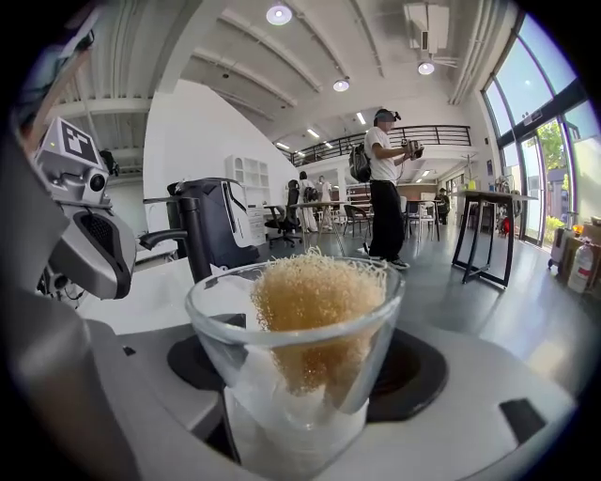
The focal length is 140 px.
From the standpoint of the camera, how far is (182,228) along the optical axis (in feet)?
0.723

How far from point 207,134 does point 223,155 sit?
521mm

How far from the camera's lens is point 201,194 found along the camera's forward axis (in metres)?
1.176

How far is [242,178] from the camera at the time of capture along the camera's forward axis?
105.63 inches

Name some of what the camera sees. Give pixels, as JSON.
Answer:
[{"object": "tan scrubbing sponge", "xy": [316, 299]}]

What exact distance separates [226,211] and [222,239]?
0.296 m

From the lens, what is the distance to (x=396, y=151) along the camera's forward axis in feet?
3.269

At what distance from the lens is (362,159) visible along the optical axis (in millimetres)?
1276

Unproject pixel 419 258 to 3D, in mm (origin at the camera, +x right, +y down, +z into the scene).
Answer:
(1410, 180, 1416)

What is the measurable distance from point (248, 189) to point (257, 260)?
5.971 feet

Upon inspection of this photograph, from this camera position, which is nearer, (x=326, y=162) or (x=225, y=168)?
(x=225, y=168)

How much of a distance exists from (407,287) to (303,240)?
2083 mm

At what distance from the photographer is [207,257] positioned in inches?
10.08

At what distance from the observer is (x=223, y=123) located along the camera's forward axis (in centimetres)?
223.4

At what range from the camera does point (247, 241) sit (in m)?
1.654

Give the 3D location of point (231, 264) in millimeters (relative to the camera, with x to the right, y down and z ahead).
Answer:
(-770, 226, 1458)

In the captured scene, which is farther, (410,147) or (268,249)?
(268,249)

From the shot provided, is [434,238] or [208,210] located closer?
[208,210]
